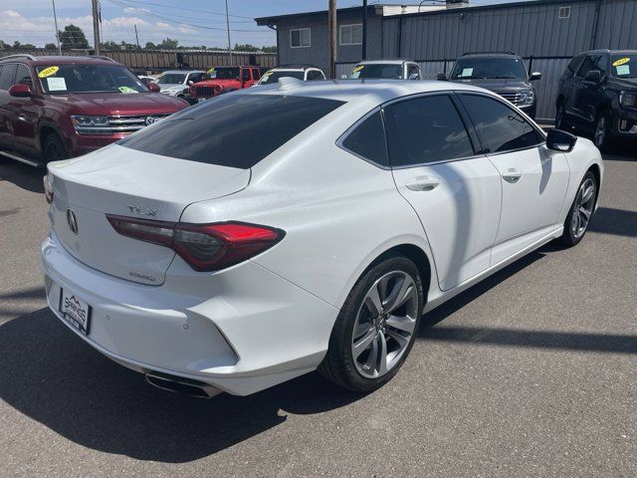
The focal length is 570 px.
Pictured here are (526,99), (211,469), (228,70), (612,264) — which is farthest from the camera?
(228,70)

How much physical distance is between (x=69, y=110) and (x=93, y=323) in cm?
567

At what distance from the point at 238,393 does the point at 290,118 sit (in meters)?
1.51

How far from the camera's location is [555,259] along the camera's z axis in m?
5.18

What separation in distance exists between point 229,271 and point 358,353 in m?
0.94

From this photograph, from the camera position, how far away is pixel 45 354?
3486 mm

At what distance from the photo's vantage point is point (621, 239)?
5770 mm

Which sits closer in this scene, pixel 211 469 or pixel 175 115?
pixel 211 469

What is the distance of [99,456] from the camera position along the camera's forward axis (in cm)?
259

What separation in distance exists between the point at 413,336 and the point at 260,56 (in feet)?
169

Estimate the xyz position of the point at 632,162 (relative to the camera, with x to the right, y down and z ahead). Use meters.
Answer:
(5.66, -1.37, 10.21)

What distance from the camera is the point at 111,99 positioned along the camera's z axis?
25.9 ft

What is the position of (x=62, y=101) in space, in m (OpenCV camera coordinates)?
(-3.50, -1.88, 7.75)

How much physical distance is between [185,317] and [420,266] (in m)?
1.50

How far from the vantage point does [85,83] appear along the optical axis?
856 centimetres

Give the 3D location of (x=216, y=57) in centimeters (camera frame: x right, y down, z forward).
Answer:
(-933, -1661, 5184)

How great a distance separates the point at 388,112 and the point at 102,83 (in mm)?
6810

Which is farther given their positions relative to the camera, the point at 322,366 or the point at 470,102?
the point at 470,102

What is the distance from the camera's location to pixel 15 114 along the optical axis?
339 inches

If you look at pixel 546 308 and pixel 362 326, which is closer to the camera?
pixel 362 326

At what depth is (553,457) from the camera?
257cm

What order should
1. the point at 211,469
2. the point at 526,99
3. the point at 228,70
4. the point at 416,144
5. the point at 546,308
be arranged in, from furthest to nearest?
1. the point at 228,70
2. the point at 526,99
3. the point at 546,308
4. the point at 416,144
5. the point at 211,469

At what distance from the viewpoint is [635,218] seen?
6562 mm
